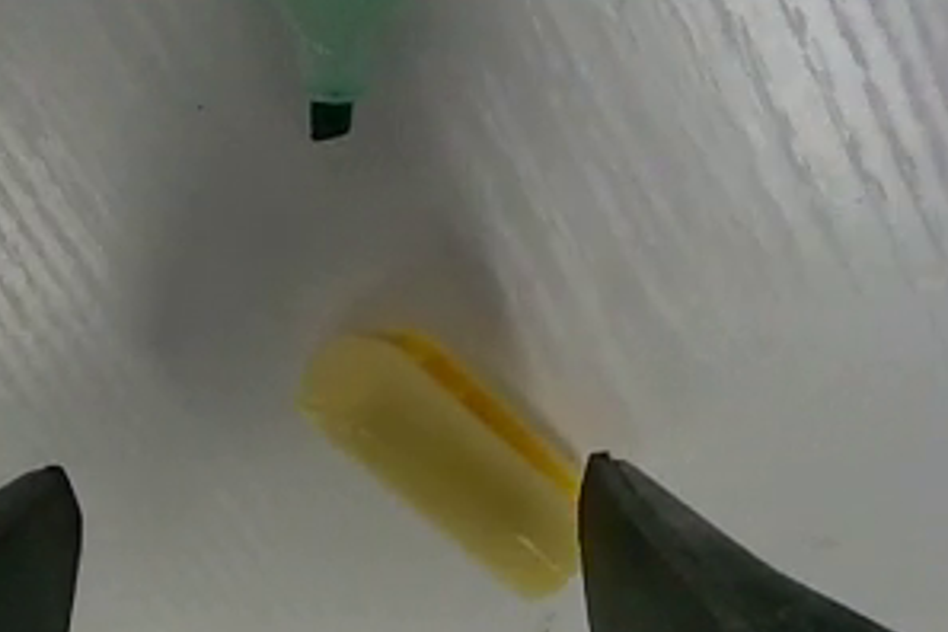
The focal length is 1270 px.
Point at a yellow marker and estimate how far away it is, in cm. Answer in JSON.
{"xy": [397, 403], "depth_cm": 16.1}
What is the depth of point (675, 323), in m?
0.171
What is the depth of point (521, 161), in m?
0.160
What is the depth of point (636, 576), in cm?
11.6
